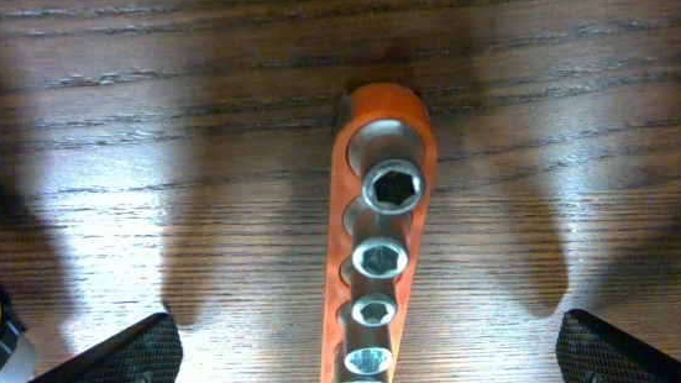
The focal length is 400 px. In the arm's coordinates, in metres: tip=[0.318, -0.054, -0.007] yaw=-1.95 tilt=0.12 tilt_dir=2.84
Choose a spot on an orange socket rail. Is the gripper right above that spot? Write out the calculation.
Orange socket rail: pixel (380, 101)
Spot straight below the gripper: (367, 333)
Gap right in the picture ≈ 0.003 m
Gap up in the picture ≈ 0.058 m
Picture right, in the arm's axes = (cos(yaw), sin(yaw)) = (cos(-1.95), sin(-1.95)) = (-0.370, -0.929)
Picture up, in the arm's axes = (-sin(yaw), cos(yaw)) = (0.929, -0.370)
Move = gap right · picture right + gap up · picture up = 0.003 · (-0.370, -0.929) + 0.058 · (0.929, -0.370) = (0.053, -0.024) m
New position = tip + move = (0.318, -0.054) + (0.053, -0.024) = (0.371, -0.078) m
Length of the move = √(0.053² + (-0.024)²) = 0.058 m
Lined up (within 0.02 m)? 0.058 ≥ 0.02, so no
